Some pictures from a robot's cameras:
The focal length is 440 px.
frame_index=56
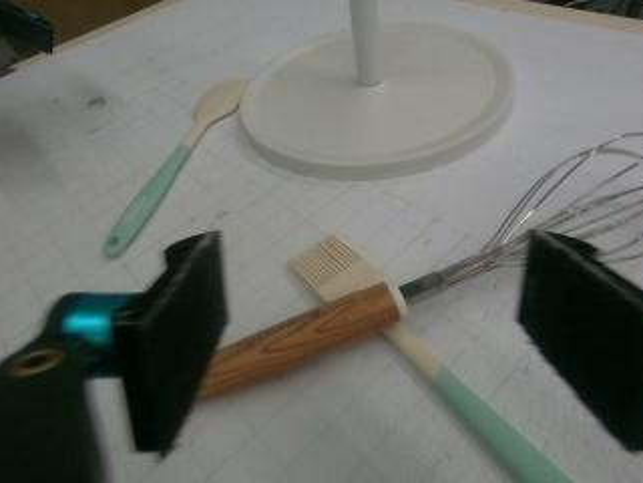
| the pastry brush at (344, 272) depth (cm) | 21.9 |
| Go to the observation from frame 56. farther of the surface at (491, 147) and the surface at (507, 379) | surface at (491, 147) |
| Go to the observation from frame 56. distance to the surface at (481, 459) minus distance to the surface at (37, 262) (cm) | -11.6 |
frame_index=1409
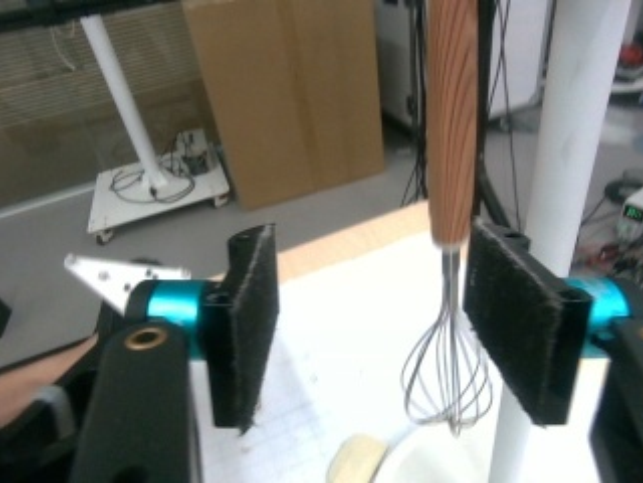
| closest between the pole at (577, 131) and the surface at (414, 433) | pole at (577, 131) |
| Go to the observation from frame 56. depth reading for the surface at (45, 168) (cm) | 35.1 |
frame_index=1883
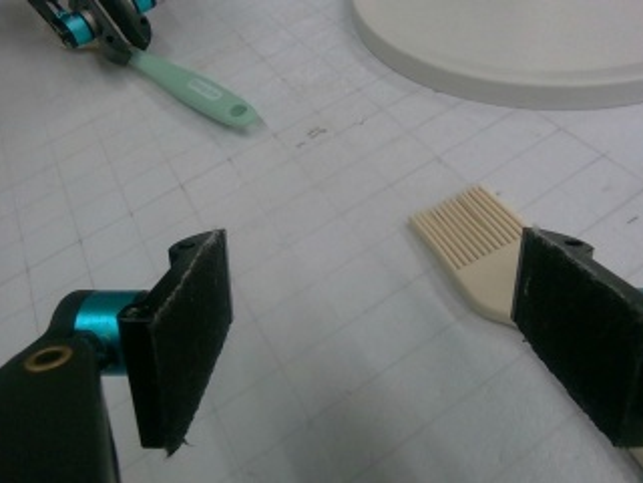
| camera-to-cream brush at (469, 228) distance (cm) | 14.9 |
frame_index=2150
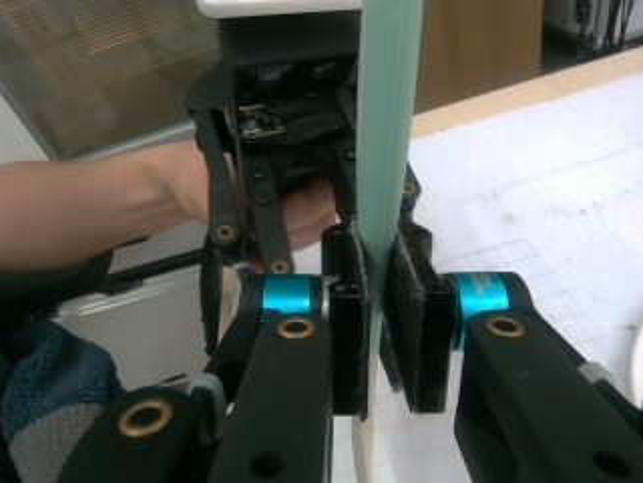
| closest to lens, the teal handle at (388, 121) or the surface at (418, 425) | teal handle at (388, 121) |
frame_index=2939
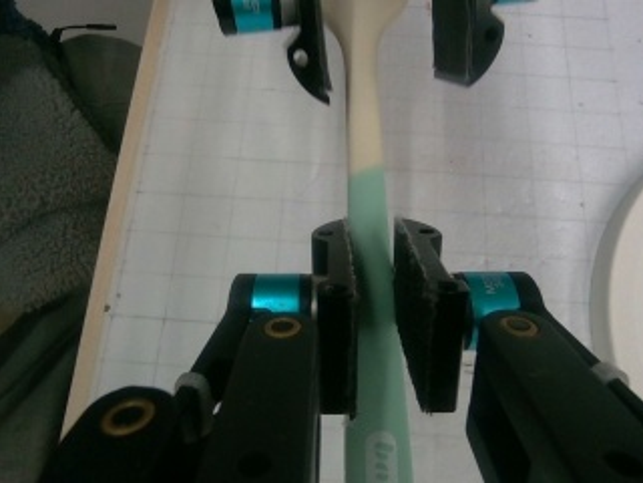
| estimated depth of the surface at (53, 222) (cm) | 22.5 |
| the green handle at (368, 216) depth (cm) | 9.4 |
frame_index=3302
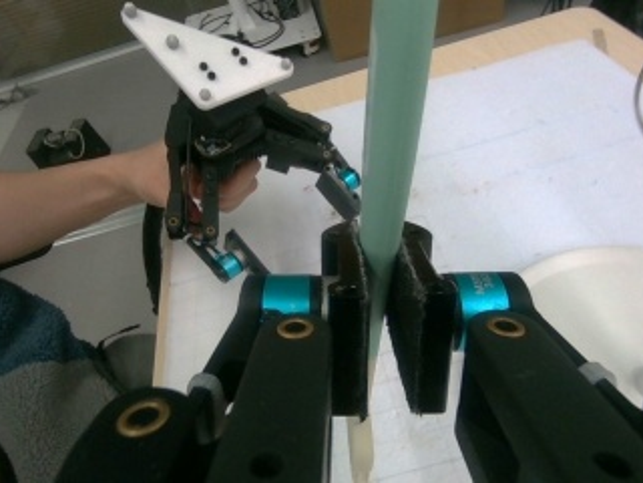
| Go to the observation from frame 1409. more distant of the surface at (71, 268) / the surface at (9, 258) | surface at (9, 258) |
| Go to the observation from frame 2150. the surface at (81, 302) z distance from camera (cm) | 154.7 |
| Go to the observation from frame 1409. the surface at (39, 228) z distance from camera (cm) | 223.4 |
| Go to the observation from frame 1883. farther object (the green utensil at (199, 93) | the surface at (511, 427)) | green utensil at (199, 93) |
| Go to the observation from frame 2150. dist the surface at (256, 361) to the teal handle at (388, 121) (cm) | 4.9 |
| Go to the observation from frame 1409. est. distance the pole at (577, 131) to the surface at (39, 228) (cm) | 259.0 |
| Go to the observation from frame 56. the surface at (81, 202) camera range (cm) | 31.1 |
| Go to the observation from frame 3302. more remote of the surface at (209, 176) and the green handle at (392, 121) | surface at (209, 176) |
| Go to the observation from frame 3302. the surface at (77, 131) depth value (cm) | 162.3 |
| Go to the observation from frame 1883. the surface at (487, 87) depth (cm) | 18.4 |
